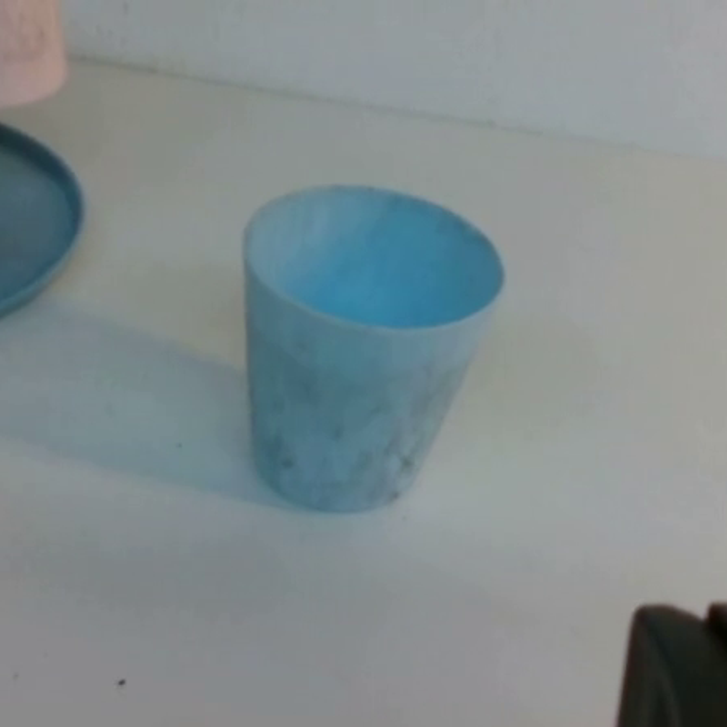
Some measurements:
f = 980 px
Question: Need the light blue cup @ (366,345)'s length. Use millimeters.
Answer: It comes to about 107 millimeters.

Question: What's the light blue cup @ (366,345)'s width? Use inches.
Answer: roughly 2.7 inches

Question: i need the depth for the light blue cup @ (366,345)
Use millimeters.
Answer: 274 millimeters, roughly.

